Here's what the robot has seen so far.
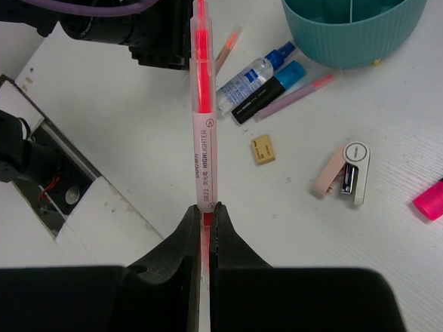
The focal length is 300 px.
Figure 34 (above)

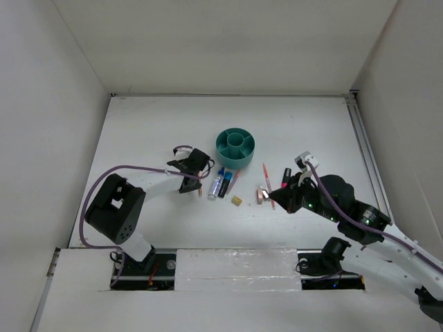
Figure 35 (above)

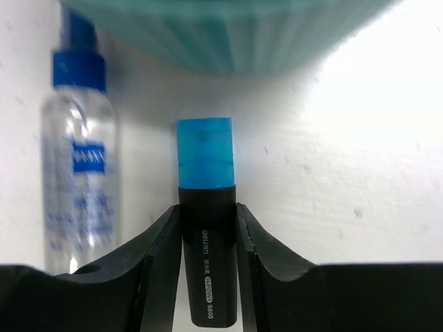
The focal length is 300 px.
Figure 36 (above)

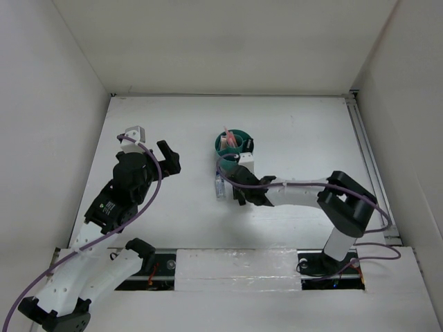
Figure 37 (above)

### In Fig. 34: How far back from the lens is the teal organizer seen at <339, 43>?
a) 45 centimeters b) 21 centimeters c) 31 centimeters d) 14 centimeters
c) 31 centimeters

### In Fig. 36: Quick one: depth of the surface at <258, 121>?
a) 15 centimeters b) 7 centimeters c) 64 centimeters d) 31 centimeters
a) 15 centimeters

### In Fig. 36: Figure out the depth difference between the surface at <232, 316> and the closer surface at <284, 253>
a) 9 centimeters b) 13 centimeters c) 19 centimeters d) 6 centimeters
d) 6 centimeters

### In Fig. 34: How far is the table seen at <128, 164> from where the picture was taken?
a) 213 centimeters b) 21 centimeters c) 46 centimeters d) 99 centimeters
c) 46 centimeters

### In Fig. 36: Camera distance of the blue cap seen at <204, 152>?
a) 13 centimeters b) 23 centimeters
a) 13 centimeters

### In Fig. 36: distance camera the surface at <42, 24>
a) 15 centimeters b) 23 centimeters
a) 15 centimeters

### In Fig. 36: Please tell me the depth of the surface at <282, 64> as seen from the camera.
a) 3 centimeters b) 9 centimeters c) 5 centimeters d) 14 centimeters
d) 14 centimeters

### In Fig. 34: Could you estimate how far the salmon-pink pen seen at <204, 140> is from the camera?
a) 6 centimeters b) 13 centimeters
b) 13 centimeters

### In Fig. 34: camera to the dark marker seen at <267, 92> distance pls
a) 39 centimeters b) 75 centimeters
a) 39 centimeters

